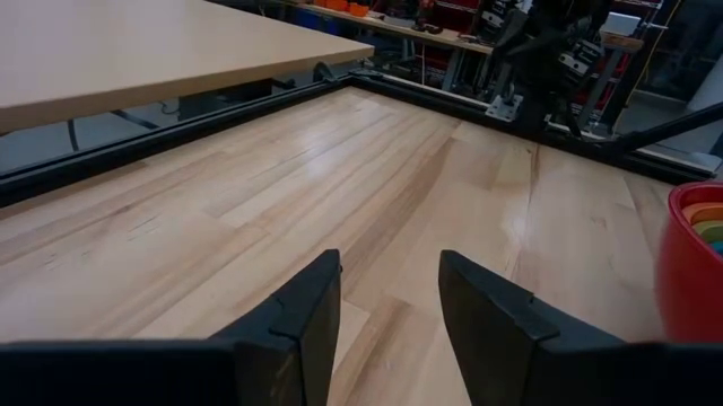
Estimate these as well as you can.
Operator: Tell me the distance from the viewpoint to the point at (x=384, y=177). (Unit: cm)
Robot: 44.4 centimetres.
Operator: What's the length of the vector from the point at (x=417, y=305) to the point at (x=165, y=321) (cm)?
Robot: 17.3 centimetres.
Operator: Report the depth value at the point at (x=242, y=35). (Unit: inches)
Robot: 32.2 inches.
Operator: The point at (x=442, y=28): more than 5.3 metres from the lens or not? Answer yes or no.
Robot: No.
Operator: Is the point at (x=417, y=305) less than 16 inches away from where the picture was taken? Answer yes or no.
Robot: Yes.
